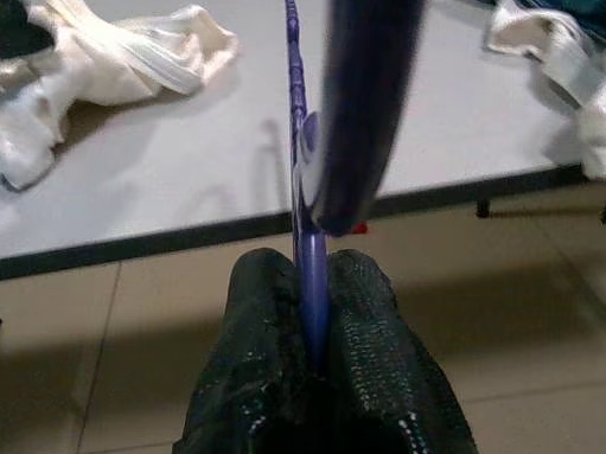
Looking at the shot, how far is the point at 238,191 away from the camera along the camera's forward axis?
25.6 centimetres

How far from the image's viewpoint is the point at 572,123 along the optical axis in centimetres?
27.5

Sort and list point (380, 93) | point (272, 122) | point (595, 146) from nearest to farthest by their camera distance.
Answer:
1. point (380, 93)
2. point (595, 146)
3. point (272, 122)

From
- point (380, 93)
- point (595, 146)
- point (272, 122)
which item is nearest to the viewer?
point (380, 93)

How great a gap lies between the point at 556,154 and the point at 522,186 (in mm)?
26

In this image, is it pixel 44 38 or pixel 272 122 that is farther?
pixel 272 122

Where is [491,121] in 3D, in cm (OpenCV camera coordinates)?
(10.8, -6.1, 28.4)

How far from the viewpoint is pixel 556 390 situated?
873 mm

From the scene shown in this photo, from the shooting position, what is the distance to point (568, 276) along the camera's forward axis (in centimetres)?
106.9

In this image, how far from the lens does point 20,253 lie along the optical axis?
23.1 centimetres

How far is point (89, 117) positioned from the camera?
34.2 centimetres

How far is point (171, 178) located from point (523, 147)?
0.19m

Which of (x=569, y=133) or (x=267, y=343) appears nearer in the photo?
(x=267, y=343)

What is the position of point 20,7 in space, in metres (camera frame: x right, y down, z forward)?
(-0.139, -0.108, 0.228)

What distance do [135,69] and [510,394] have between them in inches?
32.94

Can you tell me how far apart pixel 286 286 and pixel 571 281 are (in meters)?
1.14

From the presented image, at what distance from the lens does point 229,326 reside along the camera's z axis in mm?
68

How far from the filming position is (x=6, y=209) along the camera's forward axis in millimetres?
262

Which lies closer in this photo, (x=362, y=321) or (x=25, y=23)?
(x=362, y=321)

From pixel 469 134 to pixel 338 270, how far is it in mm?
222

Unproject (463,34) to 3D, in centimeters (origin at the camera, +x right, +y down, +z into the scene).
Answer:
(12.5, -15.2, 38.9)

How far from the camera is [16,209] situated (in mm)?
262

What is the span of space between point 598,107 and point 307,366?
22.0 centimetres
